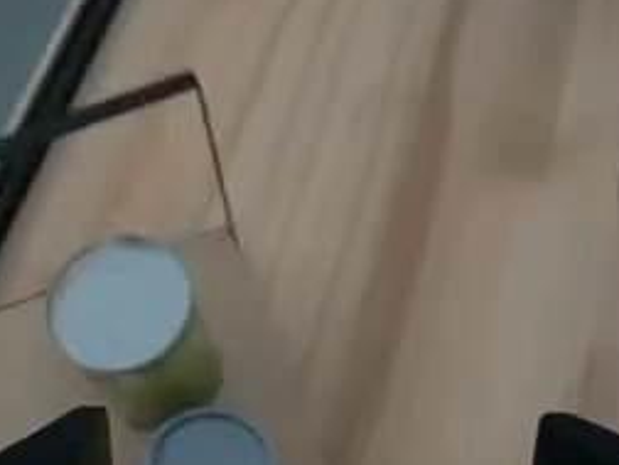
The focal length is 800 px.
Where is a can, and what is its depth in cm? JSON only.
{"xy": [128, 333], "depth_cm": 34.0}
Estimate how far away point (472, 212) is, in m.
0.523
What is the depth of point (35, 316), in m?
0.470
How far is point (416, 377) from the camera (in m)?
0.481
